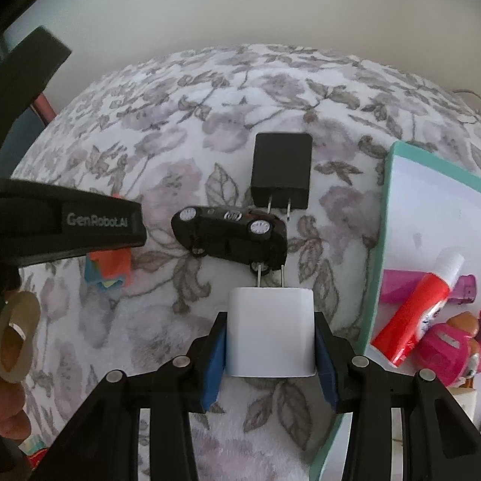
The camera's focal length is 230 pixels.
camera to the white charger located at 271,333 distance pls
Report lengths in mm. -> 101 mm
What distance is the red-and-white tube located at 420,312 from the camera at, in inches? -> 3.9 in
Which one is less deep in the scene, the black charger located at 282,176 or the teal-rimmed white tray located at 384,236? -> the teal-rimmed white tray
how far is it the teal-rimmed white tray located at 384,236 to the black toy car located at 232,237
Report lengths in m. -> 0.085 m
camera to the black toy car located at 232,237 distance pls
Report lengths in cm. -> 12.7 cm
